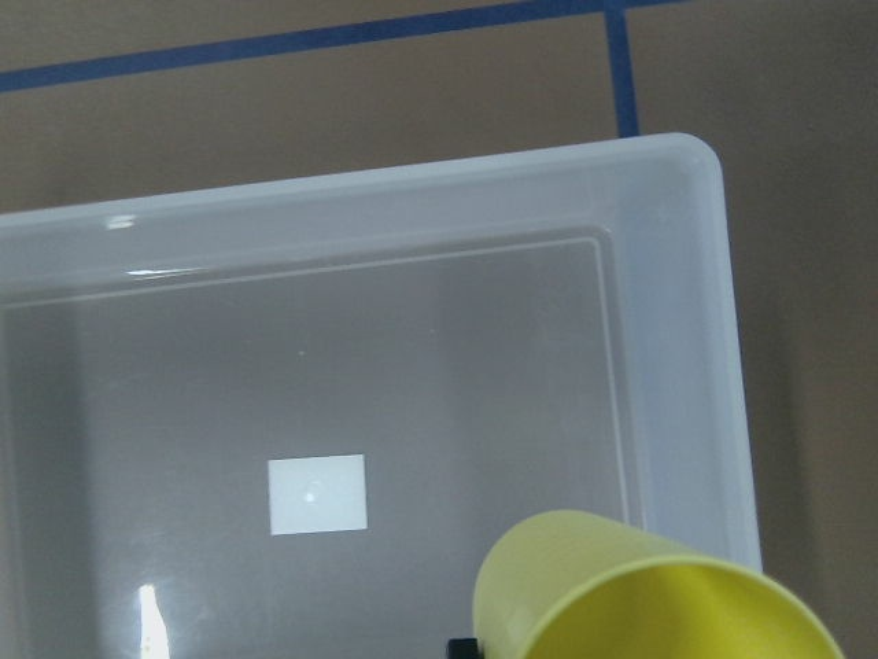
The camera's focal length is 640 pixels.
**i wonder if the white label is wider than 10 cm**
No

